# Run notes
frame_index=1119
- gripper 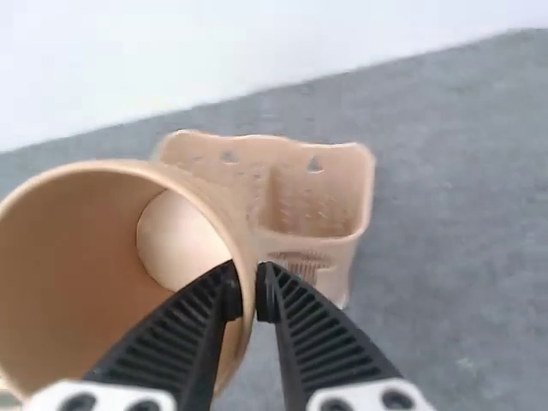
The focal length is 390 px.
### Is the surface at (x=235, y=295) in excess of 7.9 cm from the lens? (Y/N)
Y

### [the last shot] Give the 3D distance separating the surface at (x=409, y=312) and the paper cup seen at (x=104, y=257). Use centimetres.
27.8 cm

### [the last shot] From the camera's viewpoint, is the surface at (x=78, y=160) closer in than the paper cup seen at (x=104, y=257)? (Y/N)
N

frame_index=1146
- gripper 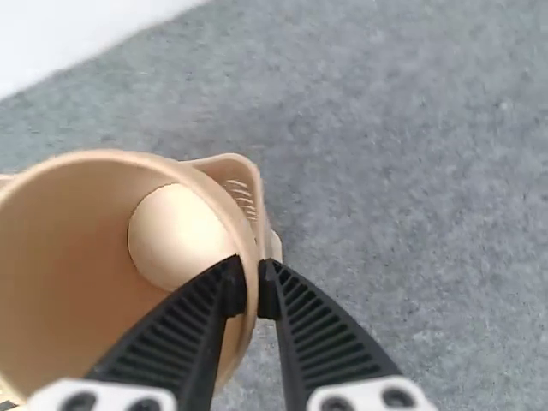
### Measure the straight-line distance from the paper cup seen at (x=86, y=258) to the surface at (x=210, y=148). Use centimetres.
21.1 cm

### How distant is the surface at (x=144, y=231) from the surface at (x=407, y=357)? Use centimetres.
22.1 cm

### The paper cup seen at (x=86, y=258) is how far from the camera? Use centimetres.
16.5 cm

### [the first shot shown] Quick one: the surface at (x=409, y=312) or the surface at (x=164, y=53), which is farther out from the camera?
the surface at (x=164, y=53)

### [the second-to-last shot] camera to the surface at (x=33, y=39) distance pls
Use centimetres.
38.7 cm

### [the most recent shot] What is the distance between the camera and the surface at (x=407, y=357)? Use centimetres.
29.8 cm

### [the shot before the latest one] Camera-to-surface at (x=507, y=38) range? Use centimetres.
53.5 cm

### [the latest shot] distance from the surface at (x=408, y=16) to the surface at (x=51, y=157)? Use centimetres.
37.7 cm

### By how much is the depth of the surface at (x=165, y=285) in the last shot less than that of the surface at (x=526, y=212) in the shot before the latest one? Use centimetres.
19.8 cm

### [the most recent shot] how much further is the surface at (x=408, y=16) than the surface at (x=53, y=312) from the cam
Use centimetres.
24.2 cm

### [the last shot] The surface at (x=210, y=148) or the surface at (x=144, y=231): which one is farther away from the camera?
the surface at (x=210, y=148)

